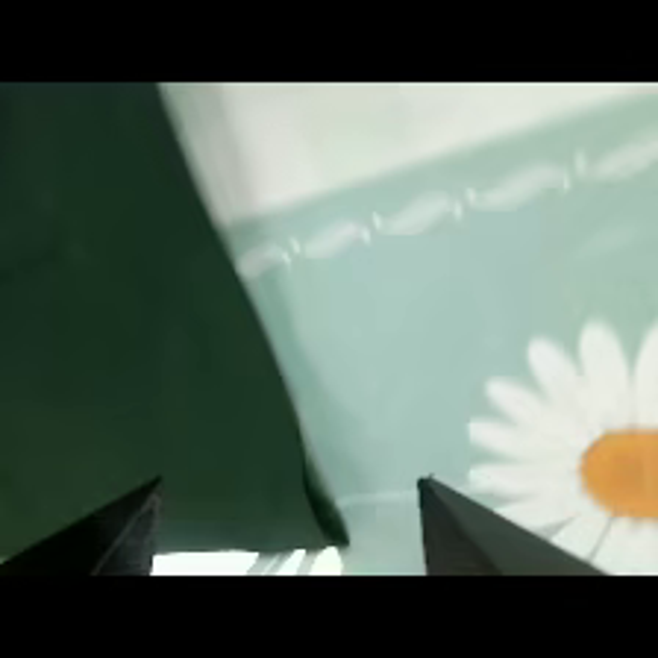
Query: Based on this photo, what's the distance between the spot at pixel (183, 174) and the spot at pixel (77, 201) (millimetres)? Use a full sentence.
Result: The distance from the spot at pixel (183, 174) to the spot at pixel (77, 201) is 59 mm.
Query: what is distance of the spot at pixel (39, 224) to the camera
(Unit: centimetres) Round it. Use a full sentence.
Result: The camera is separated from the spot at pixel (39, 224) by 33 cm.
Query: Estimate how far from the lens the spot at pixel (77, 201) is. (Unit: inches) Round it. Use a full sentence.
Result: Looking through the camera, the spot at pixel (77, 201) is about 12 in away.
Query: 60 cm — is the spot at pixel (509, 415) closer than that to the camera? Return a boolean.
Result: true
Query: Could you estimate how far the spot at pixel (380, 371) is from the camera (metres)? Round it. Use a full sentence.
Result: The spot at pixel (380, 371) is at a depth of 0.28 m.
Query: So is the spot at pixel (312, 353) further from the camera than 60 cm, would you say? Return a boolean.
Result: false
